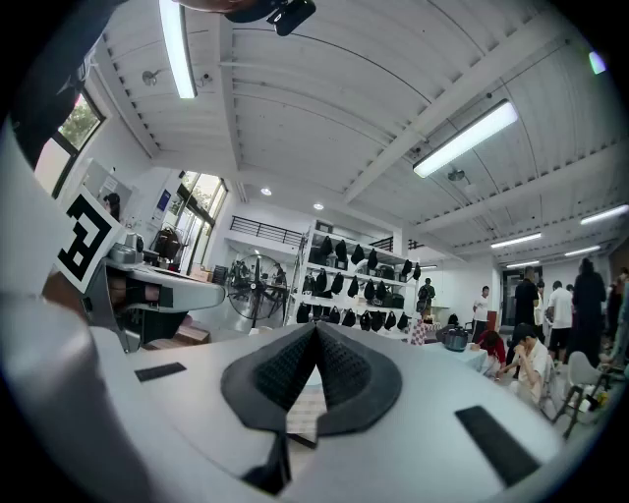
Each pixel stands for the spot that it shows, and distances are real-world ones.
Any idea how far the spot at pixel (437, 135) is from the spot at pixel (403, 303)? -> Estimated: 246 centimeters.
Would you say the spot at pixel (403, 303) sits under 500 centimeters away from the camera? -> Yep
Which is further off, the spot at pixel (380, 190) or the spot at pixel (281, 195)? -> The spot at pixel (281, 195) is farther.
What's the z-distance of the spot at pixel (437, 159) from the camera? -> It's roughly 109 centimeters from the lens.
